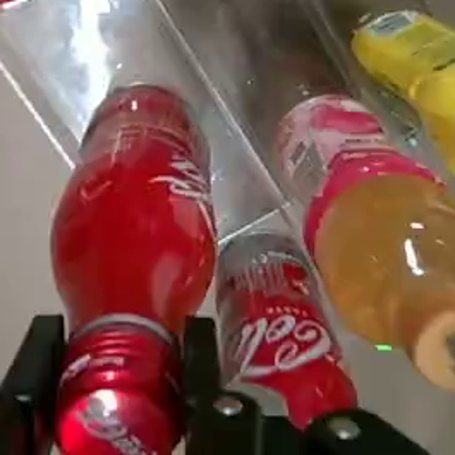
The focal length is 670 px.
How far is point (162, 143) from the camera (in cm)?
22.5
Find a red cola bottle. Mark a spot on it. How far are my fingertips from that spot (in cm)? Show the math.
Where the fingertips would meet: pixel (125, 351), depth ≈ 15.6 cm
Red cola bottle: pixel (133, 229), depth ≈ 18.0 cm
Forward = object depth − fingertip depth = 18.0 − 15.6 = 2.4 cm
Right of the fingertips ≈ 0.1 cm
Down from the fingertips ≈ -2.5 cm
Distance = √(forward² + right² + down²) = √(2.4² + 0.1² + (-2.5)²) = 3.5 cm
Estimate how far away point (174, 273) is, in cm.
17.3
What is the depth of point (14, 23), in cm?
30.6
